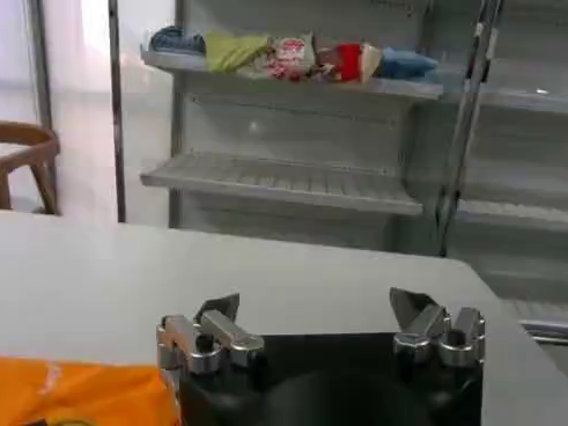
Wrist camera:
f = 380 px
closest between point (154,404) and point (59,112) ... Point (154,404).
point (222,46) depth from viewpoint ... 1.12 metres.
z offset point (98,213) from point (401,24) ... 0.59 metres.
